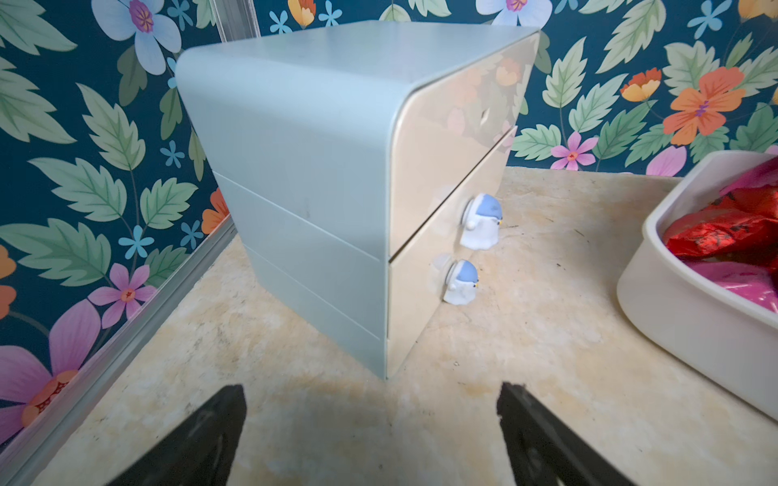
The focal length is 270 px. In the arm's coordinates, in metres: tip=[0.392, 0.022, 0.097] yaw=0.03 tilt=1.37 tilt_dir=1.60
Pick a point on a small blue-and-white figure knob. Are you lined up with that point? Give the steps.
Small blue-and-white figure knob: at (482, 223)
Spot straight below the gripper: (381, 473)
Offset right in the image ≈ 0.063 m
Offset up in the image ≈ 0.091 m
Image right, in the arm's axes = (cos(yaw), sin(yaw)) = (cos(0.03), sin(0.03)) = (1.000, 0.030)
Image up, in the arm's axes = (-sin(yaw), cos(yaw)) = (-0.030, 1.000)
Move = offset right × image right + offset up × image up = 0.063 × (1.000, 0.030) + 0.091 × (-0.030, 1.000) = (0.060, 0.093) m
New position = tip + move = (0.392, 0.022) + (0.060, 0.093) = (0.452, 0.115) m
Distance to move = √(0.060² + 0.093²) = 0.111 m
Lined up (within 0.02 m)? 0.111 ≥ 0.02, so no
